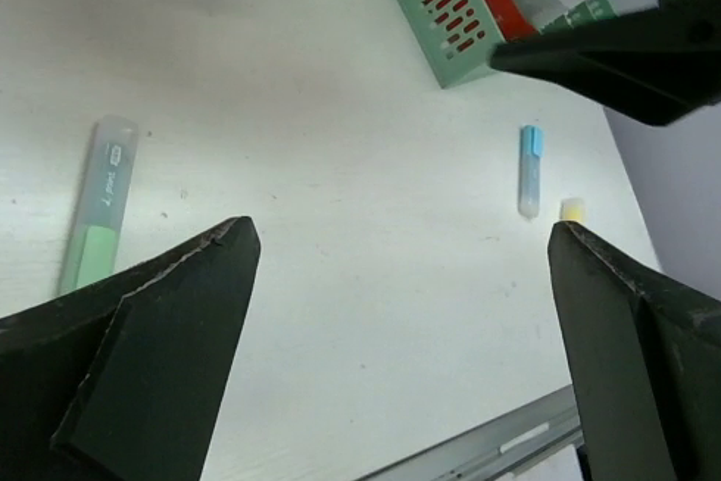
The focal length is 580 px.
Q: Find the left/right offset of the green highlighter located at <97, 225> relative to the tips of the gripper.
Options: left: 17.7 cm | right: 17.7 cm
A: left: 17.7 cm
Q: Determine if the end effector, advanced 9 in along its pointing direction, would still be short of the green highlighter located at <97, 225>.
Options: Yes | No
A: No
